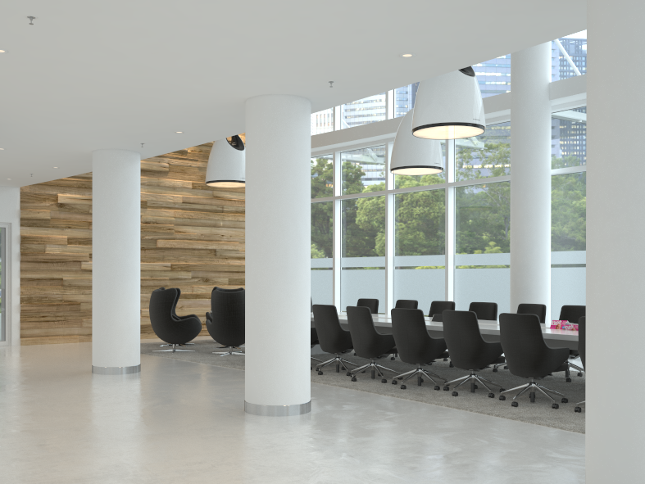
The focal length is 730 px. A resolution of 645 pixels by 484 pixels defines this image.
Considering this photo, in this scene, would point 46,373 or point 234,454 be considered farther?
point 46,373

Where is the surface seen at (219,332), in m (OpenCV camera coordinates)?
(-1.74, 1.52, 12.15)

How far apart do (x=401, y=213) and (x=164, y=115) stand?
8230 millimetres

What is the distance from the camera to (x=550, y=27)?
525 centimetres

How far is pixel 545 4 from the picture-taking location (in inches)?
190

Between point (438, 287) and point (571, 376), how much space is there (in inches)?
198

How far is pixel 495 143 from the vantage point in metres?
13.8

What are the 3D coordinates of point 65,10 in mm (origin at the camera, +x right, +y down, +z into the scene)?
(-1701, -1529, 4842)

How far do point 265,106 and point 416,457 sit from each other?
360 cm

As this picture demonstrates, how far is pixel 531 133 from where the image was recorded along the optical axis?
1219 centimetres

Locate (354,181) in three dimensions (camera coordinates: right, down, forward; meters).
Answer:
(0.71, -1.36, 16.46)

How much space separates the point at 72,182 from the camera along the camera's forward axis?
14747mm

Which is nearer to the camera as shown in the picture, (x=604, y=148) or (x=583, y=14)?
(x=604, y=148)

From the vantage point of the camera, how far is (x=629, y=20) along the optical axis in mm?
4046

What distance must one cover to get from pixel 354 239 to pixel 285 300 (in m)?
9.50

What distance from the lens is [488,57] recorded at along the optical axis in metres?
5.95

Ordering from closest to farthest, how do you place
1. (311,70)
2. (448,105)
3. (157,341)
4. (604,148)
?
(604,148) < (311,70) < (448,105) < (157,341)

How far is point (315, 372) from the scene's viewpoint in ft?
33.1

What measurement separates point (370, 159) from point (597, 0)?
11943mm

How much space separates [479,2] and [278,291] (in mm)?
3302

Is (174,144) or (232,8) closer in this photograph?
(232,8)

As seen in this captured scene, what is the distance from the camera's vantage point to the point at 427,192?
1494cm

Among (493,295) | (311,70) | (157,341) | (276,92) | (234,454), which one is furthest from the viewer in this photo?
(157,341)
